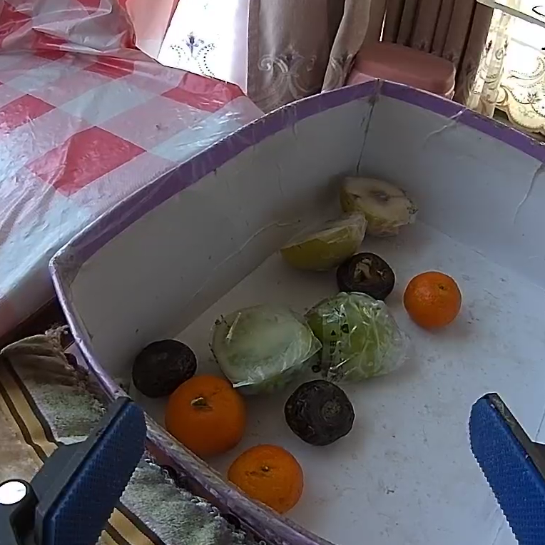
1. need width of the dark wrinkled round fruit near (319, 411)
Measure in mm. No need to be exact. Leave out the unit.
36
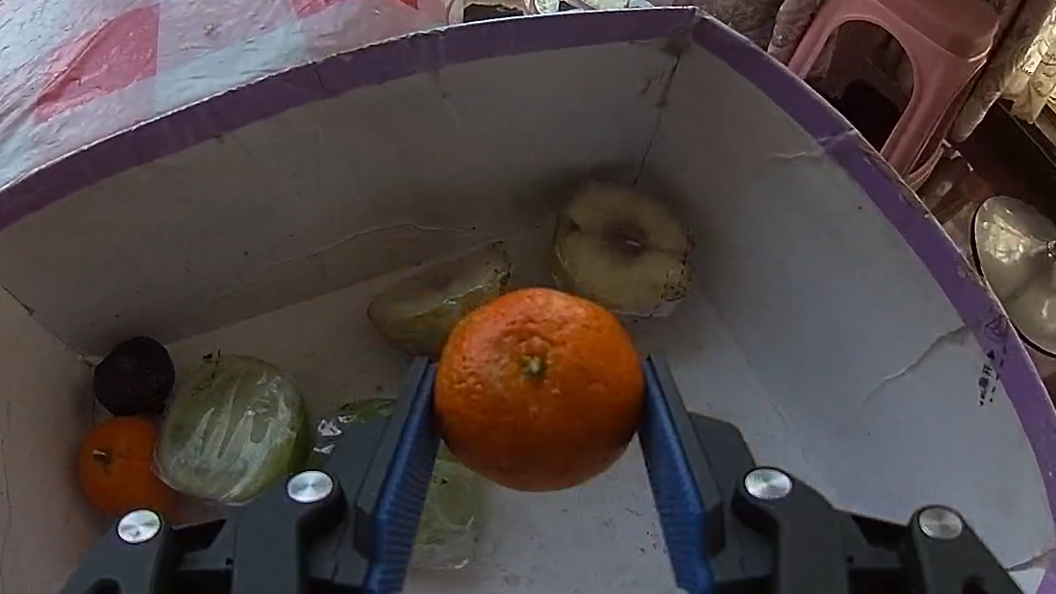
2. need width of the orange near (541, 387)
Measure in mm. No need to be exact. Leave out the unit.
38
